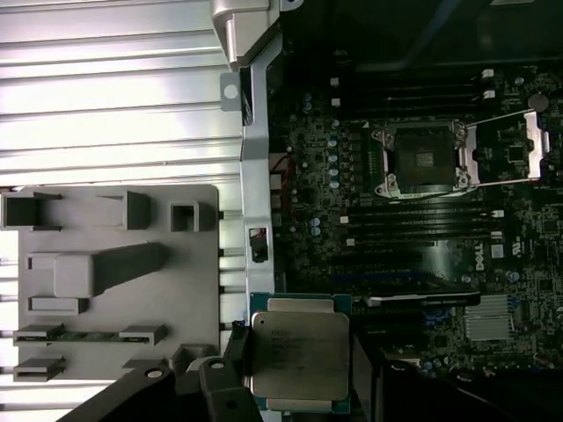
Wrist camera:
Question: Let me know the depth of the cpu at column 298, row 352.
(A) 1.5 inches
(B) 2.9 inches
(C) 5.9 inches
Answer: C

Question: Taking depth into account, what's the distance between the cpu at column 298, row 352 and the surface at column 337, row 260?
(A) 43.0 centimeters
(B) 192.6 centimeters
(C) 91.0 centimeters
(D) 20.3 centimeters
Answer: D

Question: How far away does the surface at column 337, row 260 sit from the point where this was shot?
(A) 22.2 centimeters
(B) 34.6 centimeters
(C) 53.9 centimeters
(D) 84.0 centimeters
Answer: B

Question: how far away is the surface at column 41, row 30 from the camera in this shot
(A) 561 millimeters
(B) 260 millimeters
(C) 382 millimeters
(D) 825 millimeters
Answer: C

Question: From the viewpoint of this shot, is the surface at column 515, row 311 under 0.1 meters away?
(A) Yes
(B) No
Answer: B

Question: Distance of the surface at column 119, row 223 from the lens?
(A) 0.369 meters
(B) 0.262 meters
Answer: A

